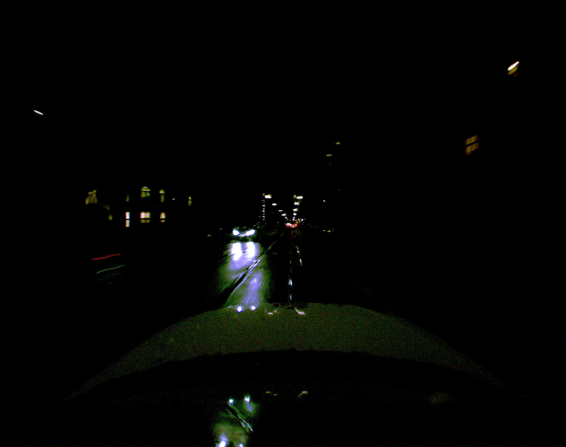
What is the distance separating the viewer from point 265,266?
301 inches

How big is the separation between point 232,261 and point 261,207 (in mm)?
52761

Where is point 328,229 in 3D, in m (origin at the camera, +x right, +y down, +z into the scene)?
(5.76, 1.07, 29.63)

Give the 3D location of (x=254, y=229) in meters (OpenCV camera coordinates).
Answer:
(-3.33, 0.75, 21.53)

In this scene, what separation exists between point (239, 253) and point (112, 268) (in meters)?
6.32

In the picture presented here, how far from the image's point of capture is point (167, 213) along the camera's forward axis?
33.1 m

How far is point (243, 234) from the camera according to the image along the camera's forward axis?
68.9ft

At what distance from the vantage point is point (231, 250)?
12284 mm

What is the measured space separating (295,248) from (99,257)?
9.14 m

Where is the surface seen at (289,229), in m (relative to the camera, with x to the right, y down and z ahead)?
(0.74, 1.88, 59.64)

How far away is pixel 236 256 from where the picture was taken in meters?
9.93

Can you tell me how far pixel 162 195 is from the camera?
32.2 m

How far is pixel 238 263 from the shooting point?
26.5 feet

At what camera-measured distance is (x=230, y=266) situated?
7.45 metres

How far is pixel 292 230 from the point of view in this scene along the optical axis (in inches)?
2345
